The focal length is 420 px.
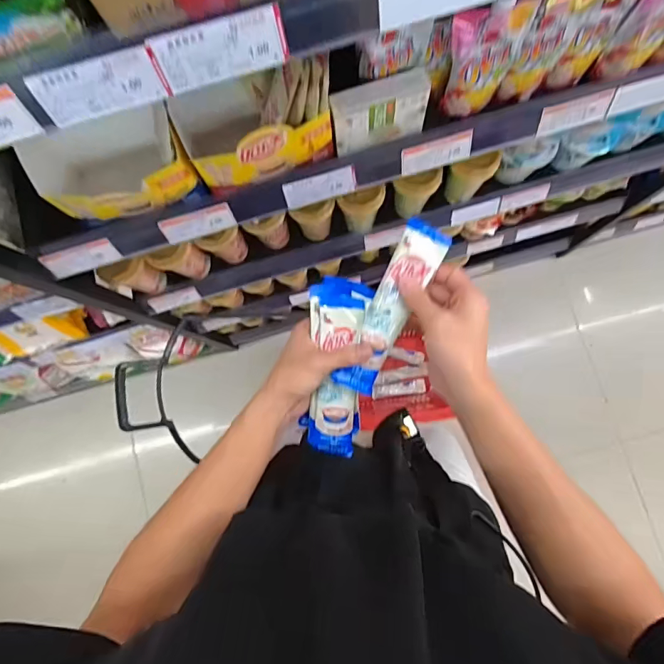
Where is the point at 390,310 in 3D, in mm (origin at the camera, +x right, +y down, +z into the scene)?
(58, -21, 415)

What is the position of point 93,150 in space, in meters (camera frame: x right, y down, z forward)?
(-0.321, -0.244, 0.569)

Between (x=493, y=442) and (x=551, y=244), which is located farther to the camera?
(x=551, y=244)

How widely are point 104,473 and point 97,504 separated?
0.542 ft

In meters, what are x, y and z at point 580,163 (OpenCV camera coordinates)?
(0.445, -0.302, 0.757)

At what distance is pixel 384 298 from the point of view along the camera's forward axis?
415mm

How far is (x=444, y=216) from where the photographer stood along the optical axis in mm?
814

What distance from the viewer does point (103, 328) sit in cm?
95.8

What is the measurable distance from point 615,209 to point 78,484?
2.447m

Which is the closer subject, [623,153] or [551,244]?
[623,153]

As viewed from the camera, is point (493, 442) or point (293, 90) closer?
point (493, 442)

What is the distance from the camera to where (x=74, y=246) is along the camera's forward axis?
54.2 cm

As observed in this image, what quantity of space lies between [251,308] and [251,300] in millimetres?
33

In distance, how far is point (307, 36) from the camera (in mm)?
331

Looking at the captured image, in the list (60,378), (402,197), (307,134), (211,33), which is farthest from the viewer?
(60,378)

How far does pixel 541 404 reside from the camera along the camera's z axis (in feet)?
5.012

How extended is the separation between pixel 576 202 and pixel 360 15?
2.918 feet

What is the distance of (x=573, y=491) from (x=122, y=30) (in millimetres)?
491

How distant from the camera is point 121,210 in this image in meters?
0.510

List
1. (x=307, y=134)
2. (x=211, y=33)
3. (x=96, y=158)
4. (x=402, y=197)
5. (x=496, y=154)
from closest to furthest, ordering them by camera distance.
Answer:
1. (x=211, y=33)
2. (x=307, y=134)
3. (x=96, y=158)
4. (x=496, y=154)
5. (x=402, y=197)

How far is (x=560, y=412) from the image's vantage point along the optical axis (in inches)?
57.13

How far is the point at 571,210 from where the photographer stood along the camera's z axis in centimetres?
103.7

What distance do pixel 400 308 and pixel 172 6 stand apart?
11.66 inches
